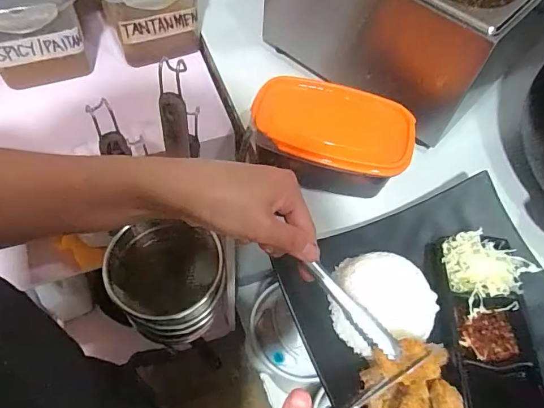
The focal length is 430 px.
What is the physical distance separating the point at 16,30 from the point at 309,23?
0.400 metres

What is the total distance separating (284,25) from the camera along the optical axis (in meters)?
0.670

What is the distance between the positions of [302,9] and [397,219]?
39.3cm

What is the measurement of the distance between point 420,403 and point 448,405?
0.026m

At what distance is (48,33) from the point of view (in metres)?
0.506

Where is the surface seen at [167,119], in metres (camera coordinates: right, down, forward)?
(-0.105, -0.084, 0.424)

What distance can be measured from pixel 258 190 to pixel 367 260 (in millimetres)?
137

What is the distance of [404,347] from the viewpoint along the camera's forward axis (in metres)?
0.317

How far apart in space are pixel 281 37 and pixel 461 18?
13.38 inches

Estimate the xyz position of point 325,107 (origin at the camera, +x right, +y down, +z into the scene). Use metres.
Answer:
(0.057, -0.102, 0.451)

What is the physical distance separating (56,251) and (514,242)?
82.6 cm

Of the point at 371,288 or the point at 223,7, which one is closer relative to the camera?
the point at 371,288

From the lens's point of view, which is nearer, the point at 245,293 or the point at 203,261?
the point at 203,261

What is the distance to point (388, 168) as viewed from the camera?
0.412 m

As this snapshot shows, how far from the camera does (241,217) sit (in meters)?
0.283

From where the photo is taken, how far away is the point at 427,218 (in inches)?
16.79

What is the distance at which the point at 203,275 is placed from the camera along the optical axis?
2.048ft

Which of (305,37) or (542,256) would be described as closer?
(542,256)

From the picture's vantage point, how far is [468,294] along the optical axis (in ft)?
1.249

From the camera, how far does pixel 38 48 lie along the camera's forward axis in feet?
1.705

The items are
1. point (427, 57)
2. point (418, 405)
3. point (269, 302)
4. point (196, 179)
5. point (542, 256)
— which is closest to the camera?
point (196, 179)

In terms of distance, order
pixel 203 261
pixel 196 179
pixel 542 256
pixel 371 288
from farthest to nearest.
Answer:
1. pixel 203 261
2. pixel 542 256
3. pixel 371 288
4. pixel 196 179

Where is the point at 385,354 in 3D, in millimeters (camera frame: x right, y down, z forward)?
(82, 108, 306)
